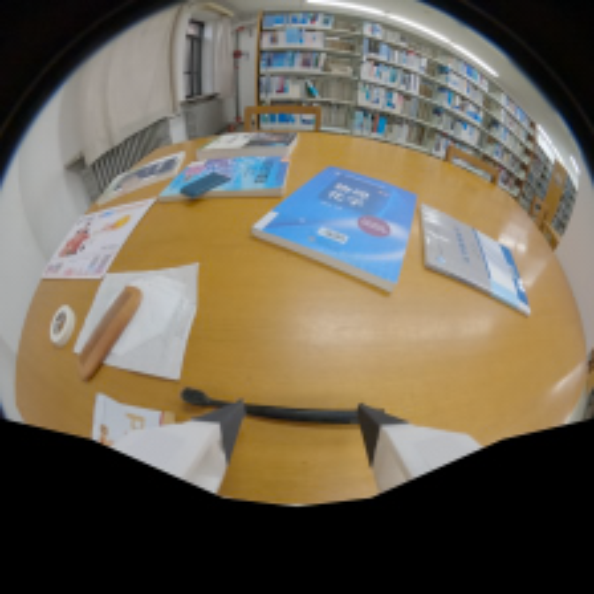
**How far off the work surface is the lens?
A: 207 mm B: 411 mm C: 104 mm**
A

